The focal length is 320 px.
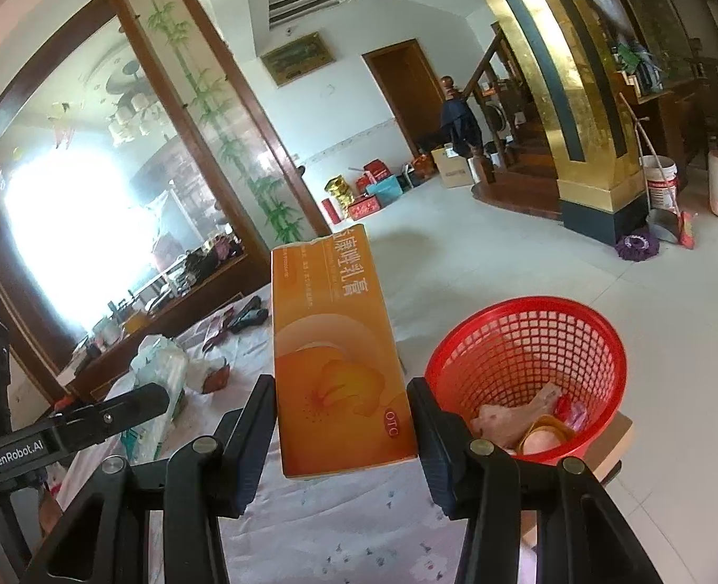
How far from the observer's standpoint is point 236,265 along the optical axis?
111.5 cm

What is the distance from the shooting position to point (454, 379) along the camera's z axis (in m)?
0.345

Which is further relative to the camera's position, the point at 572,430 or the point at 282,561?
the point at 572,430

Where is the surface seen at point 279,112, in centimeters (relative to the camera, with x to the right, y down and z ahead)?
(-109.2, -256.1, 398.7)

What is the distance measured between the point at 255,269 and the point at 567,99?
1.776m

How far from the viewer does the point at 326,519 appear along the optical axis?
0.249 metres

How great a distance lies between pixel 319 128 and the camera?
13.771 ft

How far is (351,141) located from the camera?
14.278ft

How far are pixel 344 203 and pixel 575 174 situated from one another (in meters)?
3.214

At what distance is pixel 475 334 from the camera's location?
0.360 metres

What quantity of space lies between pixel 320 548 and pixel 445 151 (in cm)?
374.1

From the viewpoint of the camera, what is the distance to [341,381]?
0.119 m

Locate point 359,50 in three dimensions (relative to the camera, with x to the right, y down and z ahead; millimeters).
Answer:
(69, -3610, 3855)

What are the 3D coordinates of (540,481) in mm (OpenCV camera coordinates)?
(55, 55, 72)

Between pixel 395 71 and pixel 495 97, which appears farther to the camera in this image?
pixel 395 71

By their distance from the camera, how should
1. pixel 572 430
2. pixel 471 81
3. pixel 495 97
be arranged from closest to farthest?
pixel 572 430 → pixel 471 81 → pixel 495 97

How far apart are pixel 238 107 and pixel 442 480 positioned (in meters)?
1.322

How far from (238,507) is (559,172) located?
85.60 inches

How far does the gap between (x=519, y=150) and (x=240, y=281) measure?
2.758m

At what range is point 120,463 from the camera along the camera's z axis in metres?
0.062

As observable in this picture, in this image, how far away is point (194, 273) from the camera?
3.526 ft

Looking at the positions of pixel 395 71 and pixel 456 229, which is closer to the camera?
pixel 456 229

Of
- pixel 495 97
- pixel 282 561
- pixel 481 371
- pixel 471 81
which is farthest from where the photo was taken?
pixel 495 97
